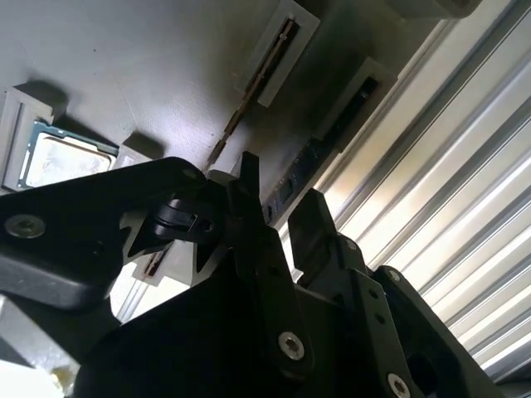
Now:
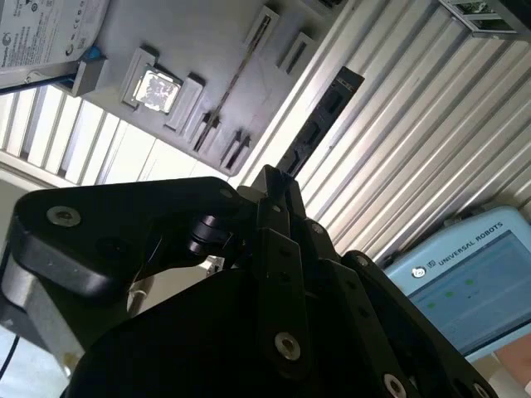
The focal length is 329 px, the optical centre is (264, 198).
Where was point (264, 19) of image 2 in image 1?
[283, 27]
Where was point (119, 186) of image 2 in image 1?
on the gripper
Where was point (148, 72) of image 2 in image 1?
[43, 136]
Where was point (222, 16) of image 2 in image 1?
[192, 20]
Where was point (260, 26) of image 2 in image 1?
[272, 45]
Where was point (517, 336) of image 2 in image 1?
out of view
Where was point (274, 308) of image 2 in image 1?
on the gripper
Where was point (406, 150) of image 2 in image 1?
[525, 255]
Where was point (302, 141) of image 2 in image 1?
moved
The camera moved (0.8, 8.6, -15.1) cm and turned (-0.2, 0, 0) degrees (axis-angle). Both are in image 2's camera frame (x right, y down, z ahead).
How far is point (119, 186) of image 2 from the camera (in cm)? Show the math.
Match in image 1: it moves with the camera, so can't triangulate
Depth by eye: about 9.0 cm
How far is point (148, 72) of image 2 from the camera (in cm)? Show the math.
Match in image 1: (43, 136)
Lens distortion: small
Corrected for the turn = (43, 136) rotated by (0.2, 0, 0) degrees = (43, 135)
Parallax in x = 43 - 148 = -105 px
Pixels from centre = 43 - 264 = -221 px
Depth = (focal length * move right - pixels from centre * move ahead) / parallax = (329 * 0.8 - (-221) * (-15.1)) / (-105) = (263.2 - 3337.1) / (-105) = -3073.9 / (-105) = 29.3 cm
